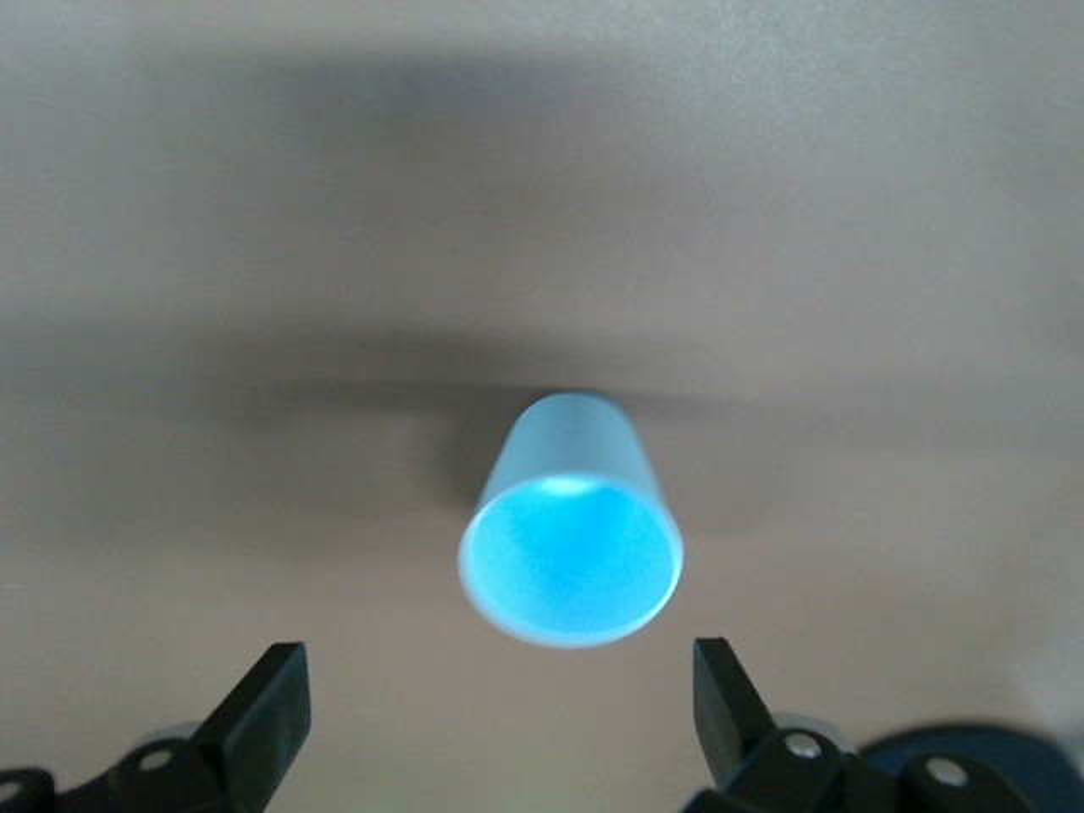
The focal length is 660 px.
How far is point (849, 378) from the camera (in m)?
0.28
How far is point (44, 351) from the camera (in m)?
0.29
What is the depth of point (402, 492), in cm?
32.2
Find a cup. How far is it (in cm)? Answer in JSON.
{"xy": [575, 534], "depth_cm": 29.3}
